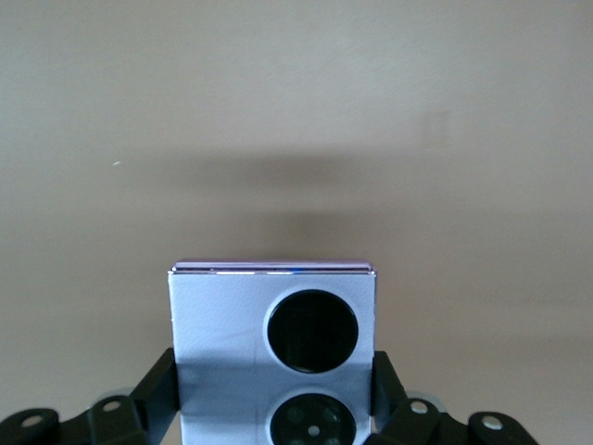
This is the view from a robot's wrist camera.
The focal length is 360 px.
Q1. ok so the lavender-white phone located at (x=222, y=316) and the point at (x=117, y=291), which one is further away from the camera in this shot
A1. the point at (x=117, y=291)

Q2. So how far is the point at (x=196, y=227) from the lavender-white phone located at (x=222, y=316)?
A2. 201 millimetres

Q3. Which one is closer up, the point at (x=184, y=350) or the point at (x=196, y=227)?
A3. the point at (x=184, y=350)

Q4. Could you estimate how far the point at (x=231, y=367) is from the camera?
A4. 144 millimetres

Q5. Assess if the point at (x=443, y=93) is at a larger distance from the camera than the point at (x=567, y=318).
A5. nope

